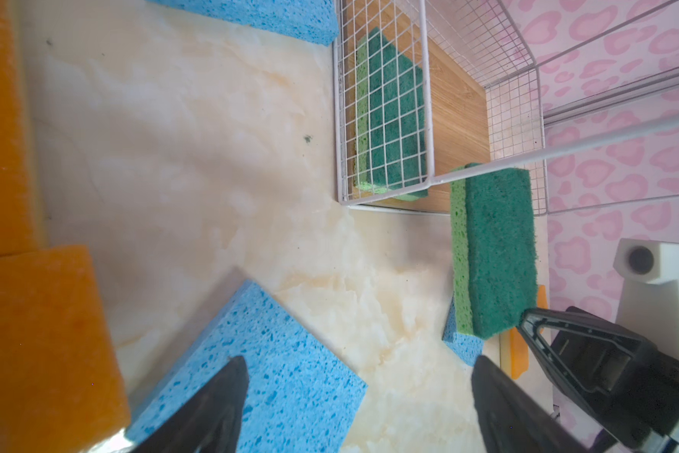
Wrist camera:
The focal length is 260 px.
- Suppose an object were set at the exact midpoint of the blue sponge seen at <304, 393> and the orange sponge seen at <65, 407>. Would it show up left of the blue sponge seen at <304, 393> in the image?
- yes
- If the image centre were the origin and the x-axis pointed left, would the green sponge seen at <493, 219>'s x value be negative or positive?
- negative
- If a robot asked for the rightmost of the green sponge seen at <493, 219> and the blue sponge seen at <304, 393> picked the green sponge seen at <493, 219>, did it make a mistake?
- no
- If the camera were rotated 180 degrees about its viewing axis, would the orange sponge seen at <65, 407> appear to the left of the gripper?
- no
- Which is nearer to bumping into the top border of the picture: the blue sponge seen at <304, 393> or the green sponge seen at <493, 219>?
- the green sponge
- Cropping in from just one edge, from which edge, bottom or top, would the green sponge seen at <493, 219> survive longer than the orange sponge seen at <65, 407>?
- bottom
